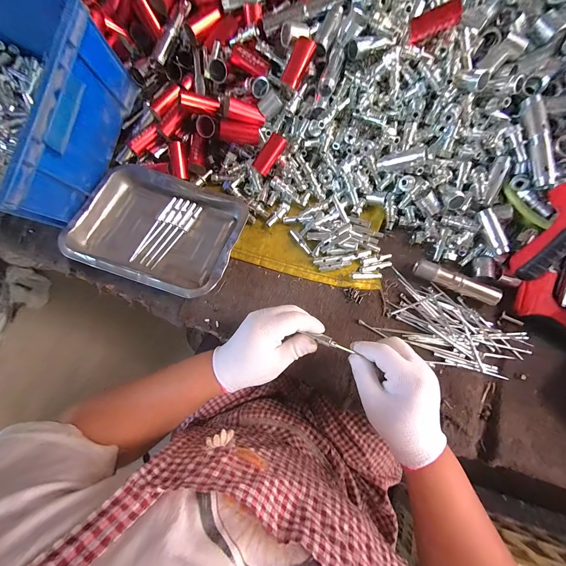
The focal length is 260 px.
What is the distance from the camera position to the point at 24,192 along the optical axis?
0.359 meters

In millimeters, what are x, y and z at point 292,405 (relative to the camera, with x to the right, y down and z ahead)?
(19, 230, 492)

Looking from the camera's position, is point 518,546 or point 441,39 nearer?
point 441,39

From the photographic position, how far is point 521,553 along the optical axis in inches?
19.15

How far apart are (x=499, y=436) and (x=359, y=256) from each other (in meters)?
0.314

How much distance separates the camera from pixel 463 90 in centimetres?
40.2

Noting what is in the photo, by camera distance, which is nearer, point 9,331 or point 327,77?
point 327,77

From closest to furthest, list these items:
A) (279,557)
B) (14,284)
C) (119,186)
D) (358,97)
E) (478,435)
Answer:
1. (279,557)
2. (478,435)
3. (358,97)
4. (119,186)
5. (14,284)

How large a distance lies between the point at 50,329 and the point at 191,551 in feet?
5.602

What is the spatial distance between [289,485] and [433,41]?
0.627 m

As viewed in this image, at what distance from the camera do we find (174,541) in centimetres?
18.9

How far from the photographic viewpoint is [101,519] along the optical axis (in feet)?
0.632

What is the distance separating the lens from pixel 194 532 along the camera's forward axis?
20.2 cm

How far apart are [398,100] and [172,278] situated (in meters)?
0.454

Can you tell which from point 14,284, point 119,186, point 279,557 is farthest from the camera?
point 14,284

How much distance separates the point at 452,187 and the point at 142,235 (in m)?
0.525

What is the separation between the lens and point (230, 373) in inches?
11.83

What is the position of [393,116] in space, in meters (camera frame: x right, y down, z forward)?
(0.178, -0.268, 0.416)

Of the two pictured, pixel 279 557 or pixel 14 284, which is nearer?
pixel 279 557

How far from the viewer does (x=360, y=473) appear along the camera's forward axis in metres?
0.422

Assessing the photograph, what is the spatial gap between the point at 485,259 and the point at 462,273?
3.7 centimetres

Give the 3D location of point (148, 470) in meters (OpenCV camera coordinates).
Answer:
(-0.124, 0.172, 0.243)

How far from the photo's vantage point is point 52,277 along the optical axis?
1.315 metres
